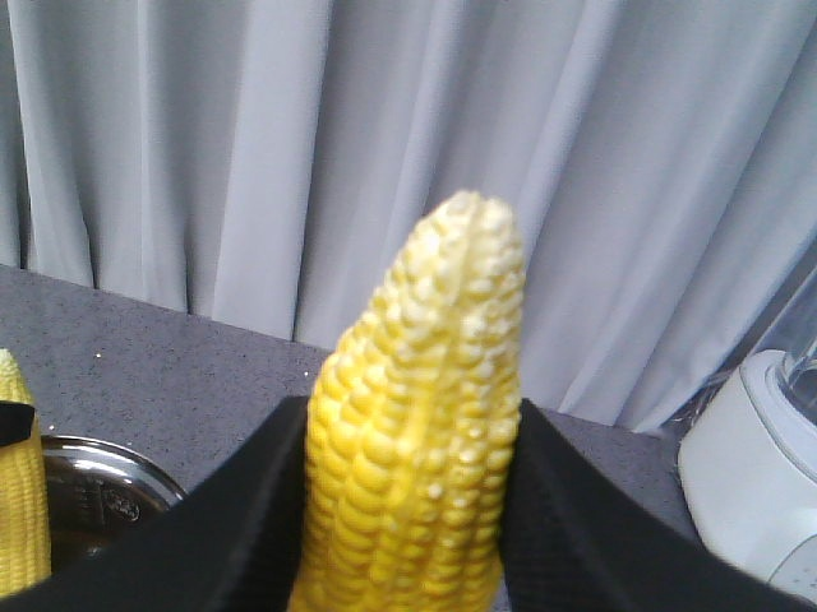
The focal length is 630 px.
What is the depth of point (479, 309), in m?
0.095
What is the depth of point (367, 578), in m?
0.097
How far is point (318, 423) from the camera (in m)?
0.100
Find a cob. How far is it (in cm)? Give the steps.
Location: (412, 423)
Endpoints: (313, 396), (517, 415)
Apparent span = sqrt((517 - 313)^2 + (415 - 396)^2) = 205 px
True span: about 3.3 cm
Distance = focal length * true span / apparent span = 630 * 3.3 / 205 = 10.1 cm
